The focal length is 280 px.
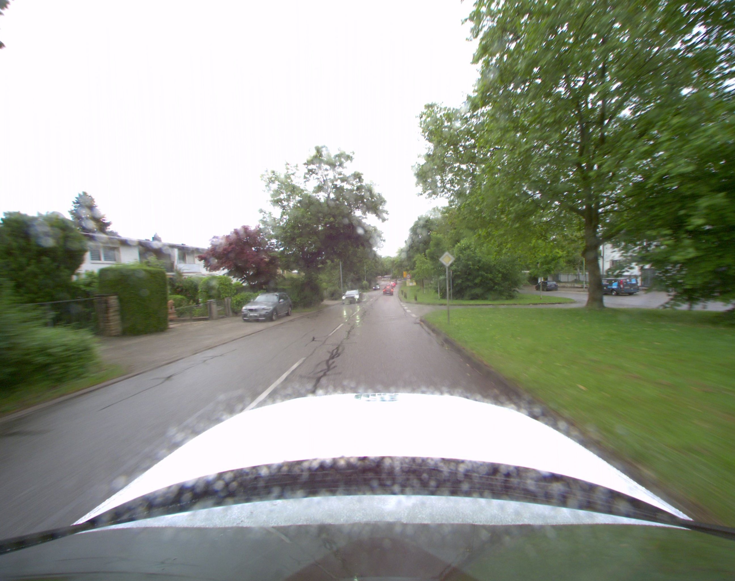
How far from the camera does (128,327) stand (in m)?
10.2

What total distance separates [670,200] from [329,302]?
2790 centimetres

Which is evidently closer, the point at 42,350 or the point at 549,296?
the point at 42,350

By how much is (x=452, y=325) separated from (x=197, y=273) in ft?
86.2

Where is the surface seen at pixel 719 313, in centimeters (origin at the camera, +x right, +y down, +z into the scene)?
(1074, 76, 852)

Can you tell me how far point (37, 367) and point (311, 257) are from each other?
22.2 meters

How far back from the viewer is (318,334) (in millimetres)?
9583

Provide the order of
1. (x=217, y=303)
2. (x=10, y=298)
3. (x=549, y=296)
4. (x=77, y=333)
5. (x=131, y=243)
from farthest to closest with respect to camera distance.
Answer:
(x=549, y=296), (x=131, y=243), (x=217, y=303), (x=77, y=333), (x=10, y=298)

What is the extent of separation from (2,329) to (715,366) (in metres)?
10.9

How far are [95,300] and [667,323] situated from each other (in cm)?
2044

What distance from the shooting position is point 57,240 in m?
10.9

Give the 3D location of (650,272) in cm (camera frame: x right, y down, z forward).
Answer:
(962, -57, 953)

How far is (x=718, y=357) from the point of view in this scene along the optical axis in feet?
15.1

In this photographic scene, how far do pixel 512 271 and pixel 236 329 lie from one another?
26.5m

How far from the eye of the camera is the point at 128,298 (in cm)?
1021

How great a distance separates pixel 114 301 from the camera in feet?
32.9

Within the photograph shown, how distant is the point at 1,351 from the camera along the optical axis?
13.6 feet

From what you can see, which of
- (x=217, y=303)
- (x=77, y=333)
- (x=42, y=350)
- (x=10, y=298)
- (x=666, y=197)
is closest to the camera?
(x=10, y=298)

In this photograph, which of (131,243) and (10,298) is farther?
(131,243)

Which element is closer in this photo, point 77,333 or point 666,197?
point 77,333

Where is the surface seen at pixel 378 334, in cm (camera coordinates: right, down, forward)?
(21, 148, 917)

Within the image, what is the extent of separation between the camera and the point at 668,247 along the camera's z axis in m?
7.59

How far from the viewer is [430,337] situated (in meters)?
8.26
